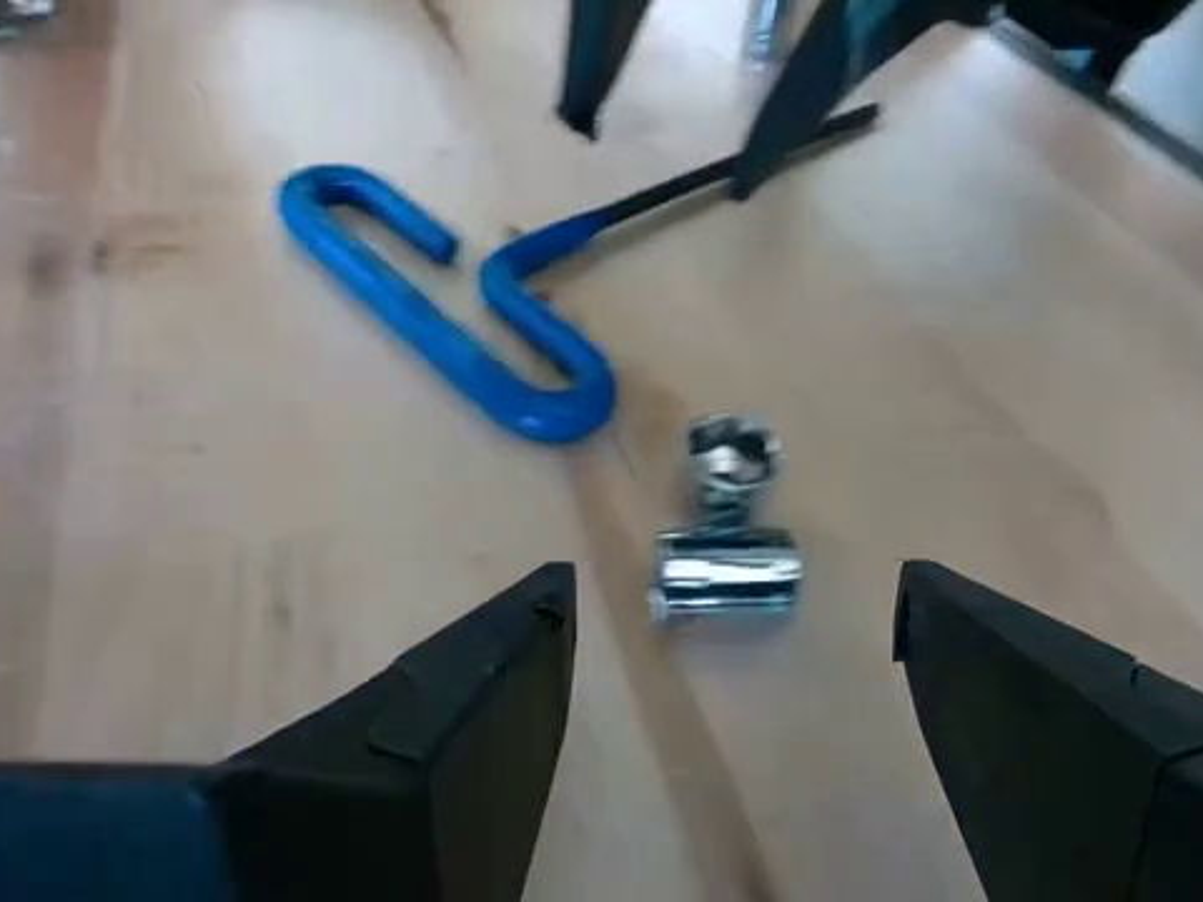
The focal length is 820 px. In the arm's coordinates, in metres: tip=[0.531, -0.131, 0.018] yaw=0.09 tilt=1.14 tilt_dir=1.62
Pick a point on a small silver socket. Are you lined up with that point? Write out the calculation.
Small silver socket: at (730, 544)
Going straight down, the gripper lands at: (727, 683)
Offset right in the image ≈ -0.001 m
Offset up in the image ≈ 0.016 m
Image right, in the arm's axes = (cos(yaw), sin(yaw)) = (cos(0.09), sin(0.09)) = (0.996, 0.090)
Image up, in the arm's axes = (-sin(yaw), cos(yaw)) = (-0.090, 0.996)
Move = offset right × image right + offset up × image up = -0.001 × (0.996, 0.090) + 0.016 × (-0.090, 0.996) = (-0.002, 0.016) m
Target = tip + move = (0.531, -0.131) + (-0.002, 0.016) = (0.529, -0.115) m
Length of the move = √((-0.002)² + 0.016²) = 0.016 m
Lined up (within 0.02 m)? 0.016 < 0.02, so yes
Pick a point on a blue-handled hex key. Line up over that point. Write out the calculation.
Blue-handled hex key: at (432, 329)
Going straight down, the gripper lands at: (727, 683)
Offset right in the image ≈ -0.057 m
Offset up in the image ≈ 0.069 m
Image right, in the arm's axes = (cos(yaw), sin(yaw)) = (cos(0.09), sin(0.09)) = (0.996, 0.090)
Image up, in the arm's axes = (-sin(yaw), cos(yaw)) = (-0.090, 0.996)
Move = offset right × image right + offset up × image up = -0.057 × (0.996, 0.090) + 0.069 × (-0.090, 0.996) = (-0.063, 0.064) m
Target = tip + move = (0.531, -0.131) + (-0.063, 0.064) = (0.468, -0.067) m
Length of the move = √((-0.063)² + 0.064²) = 0.090 m
Already lined up (within 0.02 m)? 0.090 ≥ 0.02, so no
